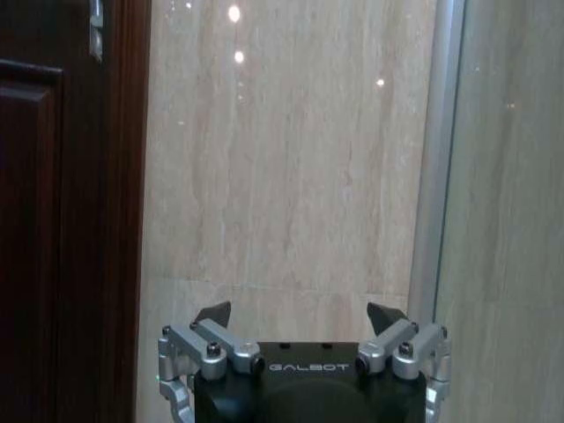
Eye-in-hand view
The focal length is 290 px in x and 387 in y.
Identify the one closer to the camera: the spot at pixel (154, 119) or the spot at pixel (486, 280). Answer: spot at pixel (154, 119)
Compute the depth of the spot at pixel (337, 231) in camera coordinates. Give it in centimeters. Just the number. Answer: 53.7
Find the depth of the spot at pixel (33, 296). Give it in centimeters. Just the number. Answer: 55.3
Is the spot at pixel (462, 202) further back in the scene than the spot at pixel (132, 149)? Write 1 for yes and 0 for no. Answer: 1
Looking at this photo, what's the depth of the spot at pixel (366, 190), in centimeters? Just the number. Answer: 54.2
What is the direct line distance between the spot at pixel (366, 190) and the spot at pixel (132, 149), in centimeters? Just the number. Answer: 40.8
